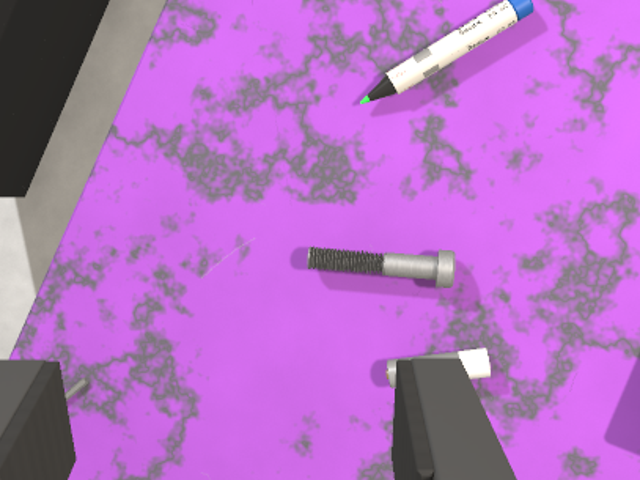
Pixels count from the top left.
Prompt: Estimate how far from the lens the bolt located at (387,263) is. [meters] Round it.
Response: I'd say 0.36 m.

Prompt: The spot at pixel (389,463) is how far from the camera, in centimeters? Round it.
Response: It's 38 cm away.

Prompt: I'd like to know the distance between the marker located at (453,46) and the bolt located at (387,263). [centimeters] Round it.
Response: 11 cm

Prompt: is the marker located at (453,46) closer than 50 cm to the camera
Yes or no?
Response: Yes

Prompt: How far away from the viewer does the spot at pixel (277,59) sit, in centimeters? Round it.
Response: I'd say 38 cm.

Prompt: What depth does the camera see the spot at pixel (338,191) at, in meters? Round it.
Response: The depth is 0.38 m.

